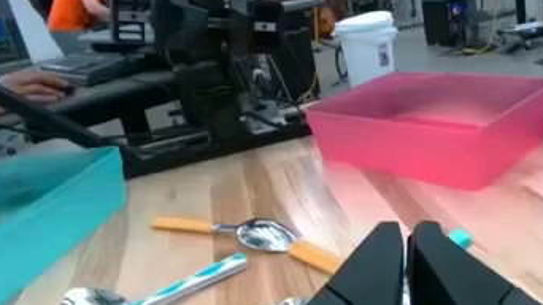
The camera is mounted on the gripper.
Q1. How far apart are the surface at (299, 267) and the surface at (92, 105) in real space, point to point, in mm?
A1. They're about 985 millimetres apart.

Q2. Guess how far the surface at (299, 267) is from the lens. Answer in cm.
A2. Roughly 42.6 centimetres.

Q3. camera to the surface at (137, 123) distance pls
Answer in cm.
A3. About 133.9 centimetres.

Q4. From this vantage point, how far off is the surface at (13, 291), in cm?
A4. 50.0 centimetres from the camera.

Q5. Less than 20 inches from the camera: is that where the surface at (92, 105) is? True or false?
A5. false

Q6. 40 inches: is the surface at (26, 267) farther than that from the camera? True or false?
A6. false

